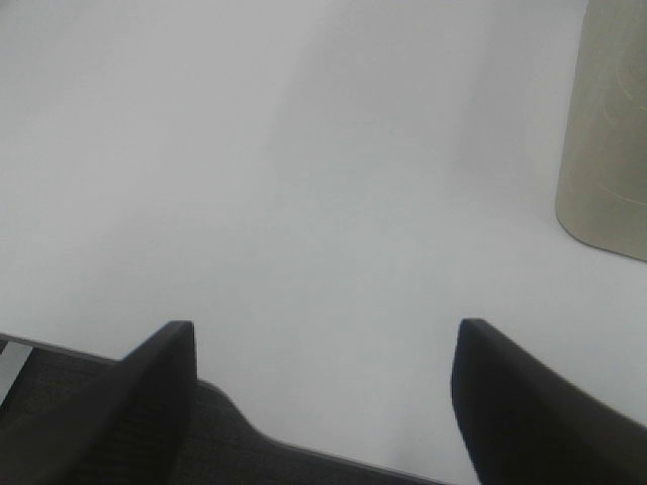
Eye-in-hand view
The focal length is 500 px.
Tell me the along-axis distance from the gripper's tips to the beige container at pixel (607,121).

Estimated 7.5 inches.

Would you say the beige container at pixel (607,121) is left or right of the gripper?

I'm going with right.

Up or down, and how much, to bring the fingers in line with the beige container at pixel (607,121) in the wrist camera picture?

Looks like 0.9 inches up.

